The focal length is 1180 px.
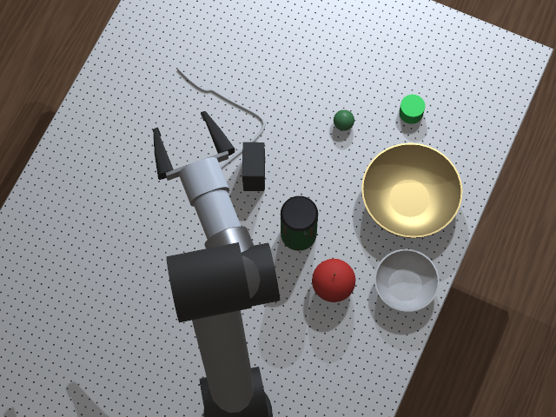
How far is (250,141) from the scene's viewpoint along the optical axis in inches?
87.50

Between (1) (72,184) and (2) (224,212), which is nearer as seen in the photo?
(2) (224,212)

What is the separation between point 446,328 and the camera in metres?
2.87

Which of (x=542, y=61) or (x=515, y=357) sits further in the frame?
(x=515, y=357)

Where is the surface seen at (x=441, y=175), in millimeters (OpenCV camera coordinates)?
(303, -62, 2181)

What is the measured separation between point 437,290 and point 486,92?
42.0 cm

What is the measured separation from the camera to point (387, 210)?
7.132 feet

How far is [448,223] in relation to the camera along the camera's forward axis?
2117 mm

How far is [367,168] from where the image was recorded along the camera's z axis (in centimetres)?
215.3

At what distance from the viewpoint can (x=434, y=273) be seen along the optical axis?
210.8 centimetres

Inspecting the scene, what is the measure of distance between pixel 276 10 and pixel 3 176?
102.9cm

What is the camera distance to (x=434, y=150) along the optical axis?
216.4cm

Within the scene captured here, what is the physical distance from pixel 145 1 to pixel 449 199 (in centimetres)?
71.6

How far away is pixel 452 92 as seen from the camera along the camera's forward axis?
2.26 meters

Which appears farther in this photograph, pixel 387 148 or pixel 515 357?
pixel 515 357

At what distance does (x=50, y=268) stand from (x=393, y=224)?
630 millimetres

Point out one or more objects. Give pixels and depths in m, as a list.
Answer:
- bowl (412, 190): 2.188 m
- ball (343, 120): 2.198 m

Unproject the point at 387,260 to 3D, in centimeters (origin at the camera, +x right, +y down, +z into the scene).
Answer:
(19.8, 9.3, 212.2)
